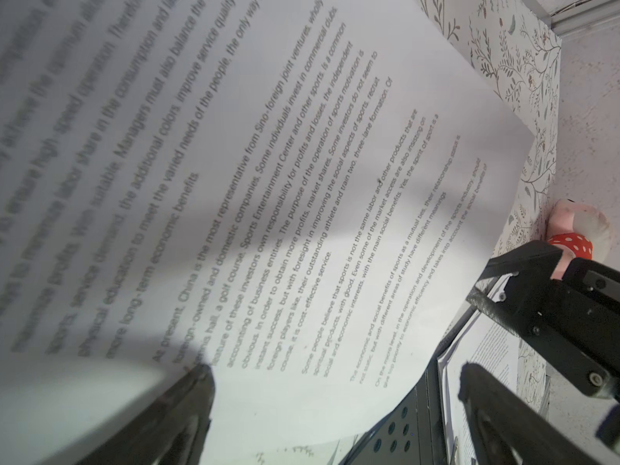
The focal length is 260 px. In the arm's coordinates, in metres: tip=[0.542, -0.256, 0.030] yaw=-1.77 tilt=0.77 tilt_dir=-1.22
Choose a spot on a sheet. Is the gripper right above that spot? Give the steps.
Sheet: at (255, 165)
Where the gripper would land: (293, 343)
Offset right in the image ≈ -0.015 m
Offset up in the image ≈ 0.074 m
Image right, in the arm's axes = (cos(yaw), sin(yaw)) = (cos(-1.77), sin(-1.77)) = (-0.198, -0.980)
Image up, in the arm's axes = (-sin(yaw), cos(yaw)) = (0.980, -0.198)
Move = offset right × image right + offset up × image up = -0.015 × (-0.198, -0.980) + 0.074 × (0.980, -0.198) = (0.075, 0.000) m
New position = tip + move = (0.542, -0.256) + (0.075, 0.000) = (0.617, -0.256) m
Distance to move = √(0.075² + 0.000²) = 0.075 m
Lined up (within 0.02 m)? 0.075 ≥ 0.02, so no
